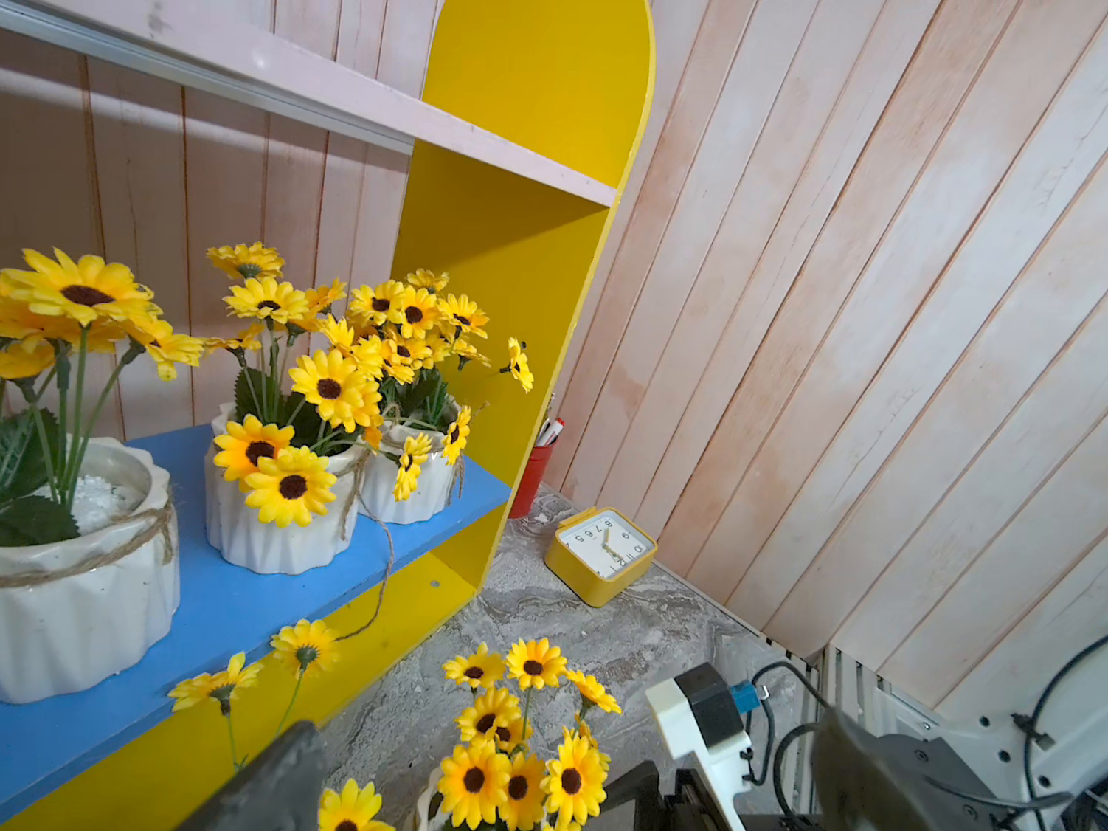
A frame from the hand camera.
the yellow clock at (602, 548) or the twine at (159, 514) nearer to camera twine
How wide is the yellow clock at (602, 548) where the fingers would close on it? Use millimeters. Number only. 112
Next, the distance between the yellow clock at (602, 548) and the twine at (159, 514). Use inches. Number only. 19.2
